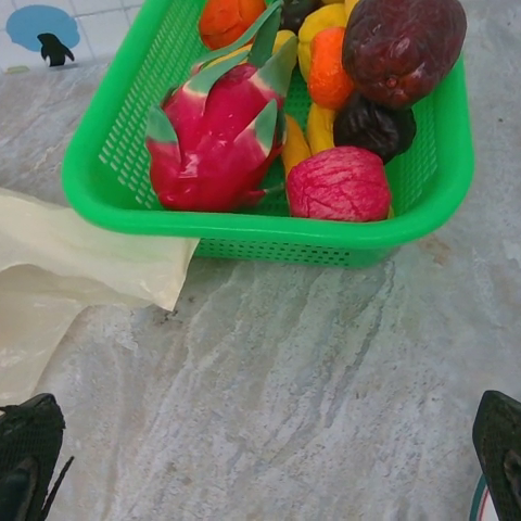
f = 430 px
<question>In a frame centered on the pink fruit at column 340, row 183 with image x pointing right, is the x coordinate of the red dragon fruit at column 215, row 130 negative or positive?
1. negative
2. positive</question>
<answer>1.</answer>
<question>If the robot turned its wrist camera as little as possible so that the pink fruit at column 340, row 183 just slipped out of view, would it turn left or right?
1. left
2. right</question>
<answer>1.</answer>
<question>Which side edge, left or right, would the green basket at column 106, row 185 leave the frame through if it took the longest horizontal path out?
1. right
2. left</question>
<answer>1.</answer>
